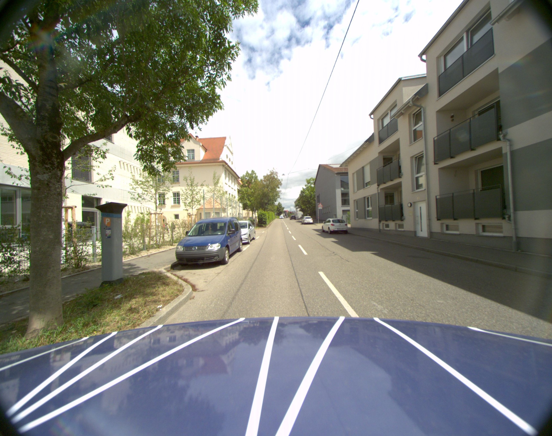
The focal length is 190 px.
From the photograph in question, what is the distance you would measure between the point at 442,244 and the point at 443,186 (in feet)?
9.52

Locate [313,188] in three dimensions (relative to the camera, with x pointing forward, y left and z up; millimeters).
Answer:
(60596, -11500, 9787)

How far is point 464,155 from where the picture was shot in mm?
8175

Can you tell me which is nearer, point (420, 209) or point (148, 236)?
point (148, 236)

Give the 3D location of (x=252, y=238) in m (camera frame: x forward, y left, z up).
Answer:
(13.45, 1.74, -1.25)

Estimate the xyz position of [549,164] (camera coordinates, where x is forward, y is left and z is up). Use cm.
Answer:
(576, -809, 164)

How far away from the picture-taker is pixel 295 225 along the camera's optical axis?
34.7 m

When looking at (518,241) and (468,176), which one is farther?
(468,176)

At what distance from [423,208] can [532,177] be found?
5.03 meters

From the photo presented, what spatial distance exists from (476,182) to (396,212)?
4.28 m

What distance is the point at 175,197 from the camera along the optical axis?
34941 millimetres

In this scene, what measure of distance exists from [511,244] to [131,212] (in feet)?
74.3

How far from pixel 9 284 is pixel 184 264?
367 cm

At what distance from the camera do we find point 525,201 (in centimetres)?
634

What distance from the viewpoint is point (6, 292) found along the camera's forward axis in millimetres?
4450

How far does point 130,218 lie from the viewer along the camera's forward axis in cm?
1658

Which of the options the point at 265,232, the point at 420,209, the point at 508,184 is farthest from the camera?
the point at 265,232

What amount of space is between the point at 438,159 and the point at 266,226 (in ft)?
75.4

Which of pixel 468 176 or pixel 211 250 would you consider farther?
pixel 468 176

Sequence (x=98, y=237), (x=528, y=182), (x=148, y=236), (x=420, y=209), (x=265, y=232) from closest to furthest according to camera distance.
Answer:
1. (x=98, y=237)
2. (x=528, y=182)
3. (x=148, y=236)
4. (x=420, y=209)
5. (x=265, y=232)

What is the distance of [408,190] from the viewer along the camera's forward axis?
1210 cm

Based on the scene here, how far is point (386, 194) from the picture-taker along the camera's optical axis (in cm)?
1562

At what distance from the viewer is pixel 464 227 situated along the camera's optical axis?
8465mm
